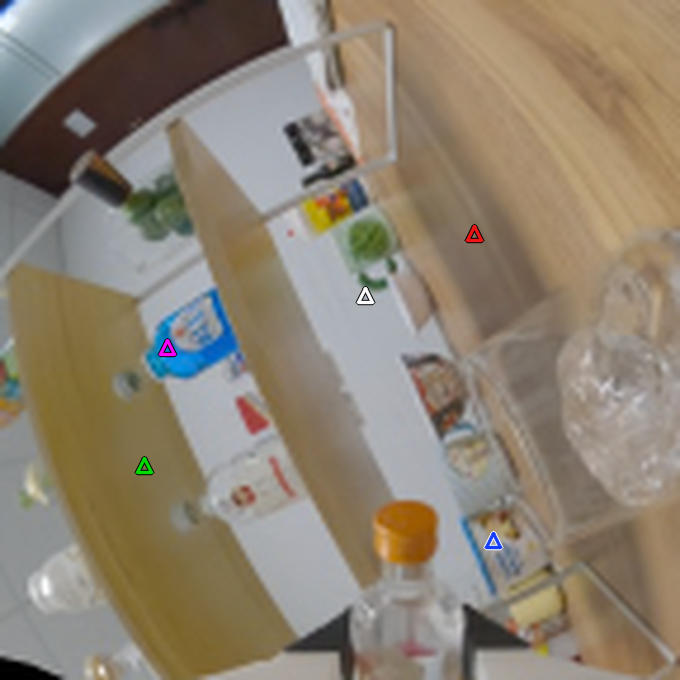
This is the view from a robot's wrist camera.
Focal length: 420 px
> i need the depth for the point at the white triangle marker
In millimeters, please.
2106
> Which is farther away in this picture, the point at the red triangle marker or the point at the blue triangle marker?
point at the blue triangle marker
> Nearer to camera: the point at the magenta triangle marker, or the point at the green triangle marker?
point at the magenta triangle marker
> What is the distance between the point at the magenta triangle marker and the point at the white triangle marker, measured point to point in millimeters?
1910
